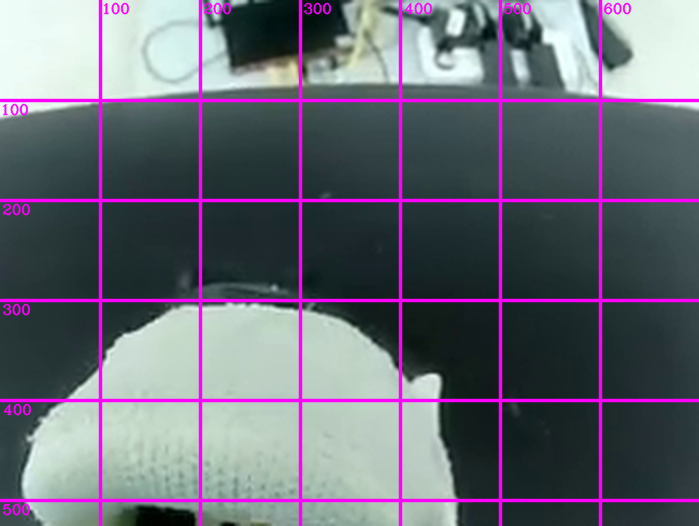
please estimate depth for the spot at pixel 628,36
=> 41.3 inches
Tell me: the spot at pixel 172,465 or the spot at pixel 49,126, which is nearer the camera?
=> the spot at pixel 172,465
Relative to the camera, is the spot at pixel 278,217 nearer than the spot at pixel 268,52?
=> yes
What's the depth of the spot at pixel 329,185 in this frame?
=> 6.7 inches
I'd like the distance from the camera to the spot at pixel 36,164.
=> 6.5 inches
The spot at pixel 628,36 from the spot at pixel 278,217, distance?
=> 46.7 inches
